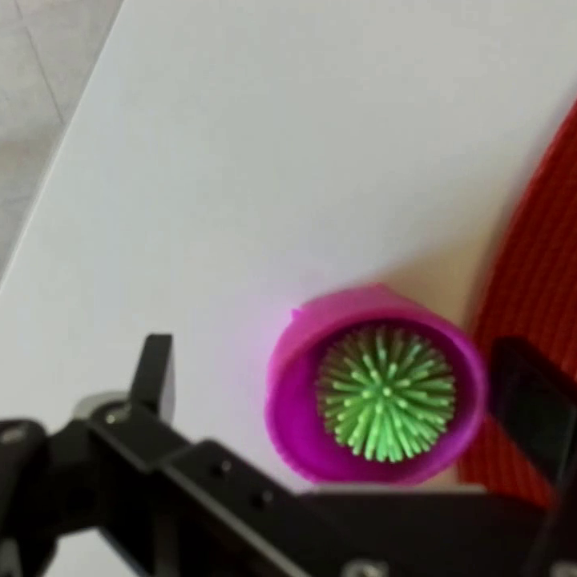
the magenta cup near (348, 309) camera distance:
15.6 centimetres
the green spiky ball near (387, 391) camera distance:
15.8 centimetres
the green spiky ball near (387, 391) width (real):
3.6 centimetres
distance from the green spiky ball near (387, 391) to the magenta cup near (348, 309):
2.5 centimetres
